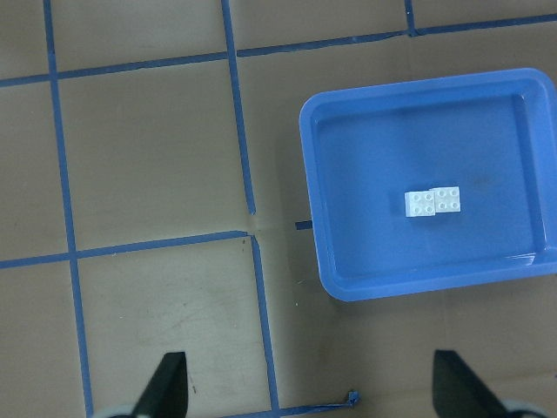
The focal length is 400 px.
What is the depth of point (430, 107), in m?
0.541
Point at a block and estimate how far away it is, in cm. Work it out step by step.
Pixel: (420, 202)
Endpoints: (406, 204), (434, 202)
Size in pixels = √((434 − 406)² + (204 − 202)²) = 28 px
Actual size ≈ 3.6 cm
Depth = focal length × actual size / size in pixels = 400 × 3.6 / 28 = 51.4 cm
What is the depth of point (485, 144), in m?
0.540
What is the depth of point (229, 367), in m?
0.527
